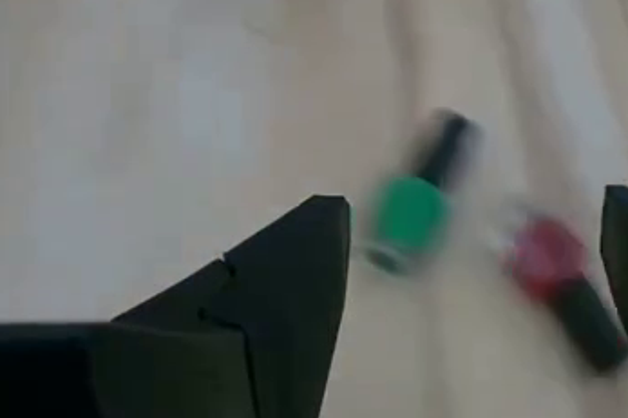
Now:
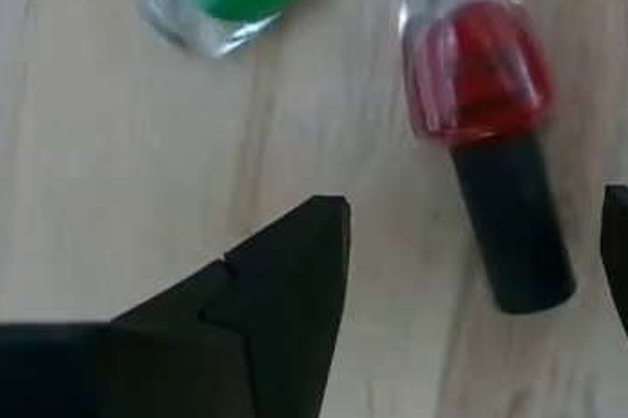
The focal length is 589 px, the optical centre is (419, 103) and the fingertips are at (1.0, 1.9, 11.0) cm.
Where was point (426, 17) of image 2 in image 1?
[516, 223]
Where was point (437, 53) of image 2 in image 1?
[533, 243]
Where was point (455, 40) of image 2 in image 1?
[537, 233]
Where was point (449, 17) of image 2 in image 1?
[530, 220]
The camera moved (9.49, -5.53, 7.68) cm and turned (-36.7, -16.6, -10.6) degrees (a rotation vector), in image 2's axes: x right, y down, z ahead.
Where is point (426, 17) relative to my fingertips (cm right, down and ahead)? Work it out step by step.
Match in image 1: (516, 223)
Lens distortion: small
With the camera's turn undone = (516, 223) rotated by (36.7, 16.6, 10.6) degrees = (737, -143)
Parallax in x = 737 - 426 = 311 px
Pixels from centre = 737 - 419 = 318 px
Depth = (focal length * move right - pixels from centre * move ahead) / parallax = (589 * 9.49 - 318 * 7.68) / 311 = (5589.61 - 2442.24) / 311 = 3147.37 / 311 = 10.1 cm
Right of the camera = (x - centre x) * depth / focal length = (426 - 419) * 10.1 / 589 = 0.1 cm
Down from the camera = (y - centre y) * depth / focal length = (17 - 103) * 10.1 / 589 = -1.5 cm
From the fingertips = (right, down, depth) - fingertips = (0.1, -1.5, 10.1) - (1.0, 1.9, 11.0) = (-0.9, -3.4, -0.9) cm
Is that point where the fingertips would close? no
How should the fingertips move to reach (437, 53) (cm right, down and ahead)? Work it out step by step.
Match in image 1: (533, 243)
Lens distortion: small
With the camera's turn undone = (533, 243) rotated by (36.7, 16.6, 10.6) degrees = (748, -116)
Parallax in x = 748 - 437 = 311 px
Pixels from centre = 748 - 419 = 329 px
Depth = (focal length * move right - pixels from centre * move ahead) / parallax = (589 * 9.49 - 329 * 7.68) / 311 = (5589.61 - 2526.72) / 311 = 3062.89 / 311 = 9.8 cm
Right of the camera = (x - centre x) * depth / focal length = (437 - 419) * 9.8 / 589 = 0.3 cm
Down from the camera = (y - centre y) * depth / focal length = (53 - 103) * 9.8 / 589 = -0.8 cm
From the fingertips = (right, down, depth) - fingertips = (0.3, -0.8, 9.8) - (1.0, 1.9, 11.0) = (-0.7, -2.7, -1.2) cm
Is that point where the fingertips would close? no
